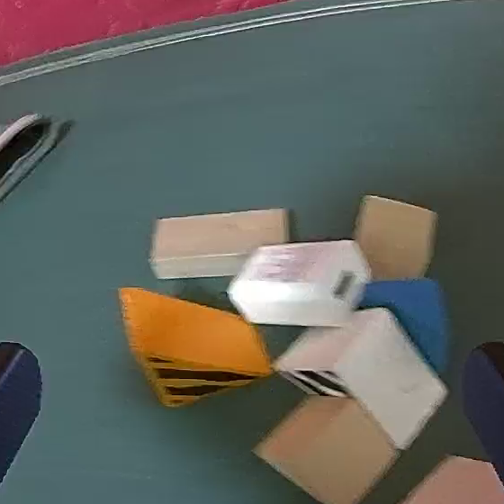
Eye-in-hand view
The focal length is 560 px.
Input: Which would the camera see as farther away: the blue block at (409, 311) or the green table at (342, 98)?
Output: The green table.
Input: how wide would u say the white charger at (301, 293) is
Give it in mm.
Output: ~31 mm.
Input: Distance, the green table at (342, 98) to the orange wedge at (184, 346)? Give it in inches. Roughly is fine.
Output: ~8 in.
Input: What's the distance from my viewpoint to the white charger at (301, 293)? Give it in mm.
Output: ~194 mm.
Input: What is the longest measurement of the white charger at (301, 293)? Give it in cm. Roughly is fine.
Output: ~5 cm.
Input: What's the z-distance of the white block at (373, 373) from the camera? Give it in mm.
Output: ~173 mm.
